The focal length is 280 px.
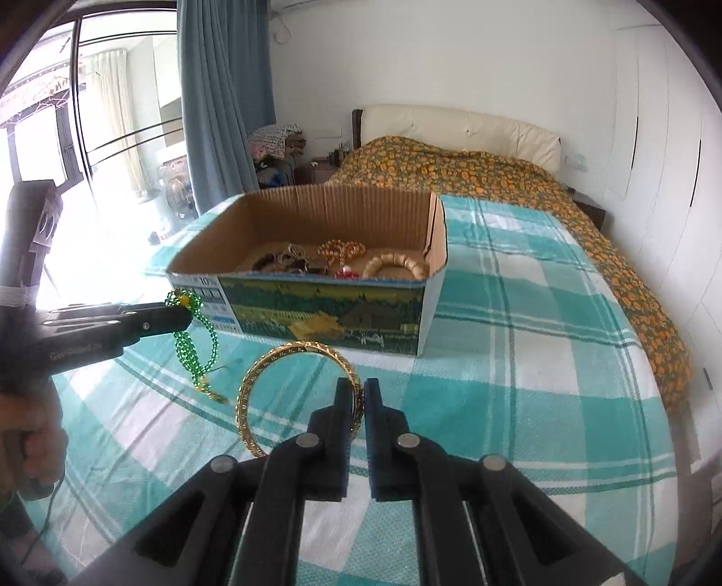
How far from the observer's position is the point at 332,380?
0.24 metres

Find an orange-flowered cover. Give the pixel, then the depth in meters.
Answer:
[496,171], 1.615 meters

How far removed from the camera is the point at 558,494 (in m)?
0.13

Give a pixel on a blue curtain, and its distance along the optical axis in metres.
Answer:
(221, 113), 1.307 metres

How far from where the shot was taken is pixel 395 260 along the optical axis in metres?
0.34

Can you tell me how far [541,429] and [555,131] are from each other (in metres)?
2.56

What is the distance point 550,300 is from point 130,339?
1.389ft

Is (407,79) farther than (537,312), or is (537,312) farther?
(407,79)

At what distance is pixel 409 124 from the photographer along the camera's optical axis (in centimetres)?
177.6

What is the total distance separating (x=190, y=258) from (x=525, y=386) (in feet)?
1.30

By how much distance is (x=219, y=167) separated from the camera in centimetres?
148.6

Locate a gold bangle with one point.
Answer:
(293, 355)

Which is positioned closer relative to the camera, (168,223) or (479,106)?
(479,106)

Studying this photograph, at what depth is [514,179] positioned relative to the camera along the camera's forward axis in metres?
1.57

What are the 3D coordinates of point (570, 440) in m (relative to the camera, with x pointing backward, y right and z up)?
(-0.166, 0.184, -0.110)

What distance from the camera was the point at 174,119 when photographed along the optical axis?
131.0cm

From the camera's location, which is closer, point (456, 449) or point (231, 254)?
point (456, 449)

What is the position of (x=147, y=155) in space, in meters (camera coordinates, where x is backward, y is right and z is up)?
(-1.948, -2.191, 1.646)

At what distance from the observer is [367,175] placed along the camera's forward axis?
1.72 m

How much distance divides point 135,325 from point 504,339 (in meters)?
0.32
